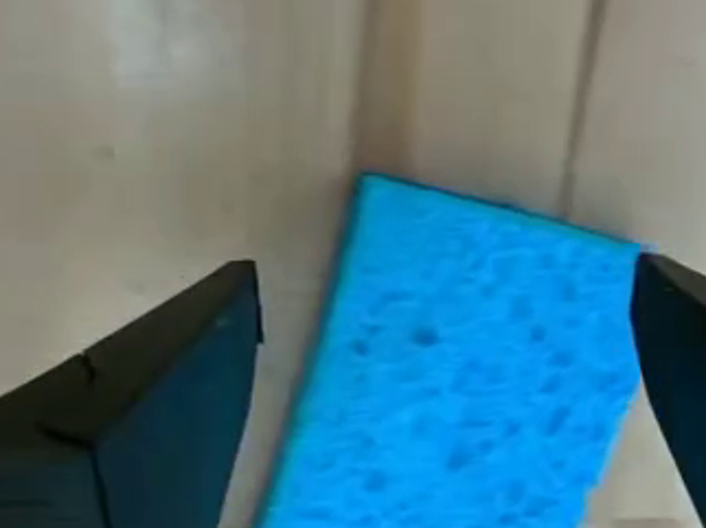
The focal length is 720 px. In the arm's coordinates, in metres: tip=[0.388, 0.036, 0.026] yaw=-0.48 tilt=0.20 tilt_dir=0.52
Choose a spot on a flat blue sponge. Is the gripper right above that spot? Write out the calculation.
Flat blue sponge: at (450, 382)
Where the gripper would land: (431, 248)
Offset right in the picture ≈ 0.004 m
Offset up in the picture ≈ -0.028 m
Picture right, in the arm's axes = (cos(yaw), sin(yaw)) = (cos(-0.48), sin(-0.48)) = (0.887, -0.462)
Picture up, in the arm's axes = (-sin(yaw), cos(yaw)) = (0.462, 0.887)
Move = offset right × picture right + offset up × picture up = 0.004 × (0.887, -0.462) + (-0.028) × (0.462, 0.887) = (-0.009, -0.027) m
New position = tip + move = (0.388, 0.036) + (-0.009, -0.027) = (0.379, 0.009) m
Distance to move = √((-0.009)² + (-0.027)²) = 0.028 m
Lined up (within 0.02 m)? 0.028 ≥ 0.02, so no
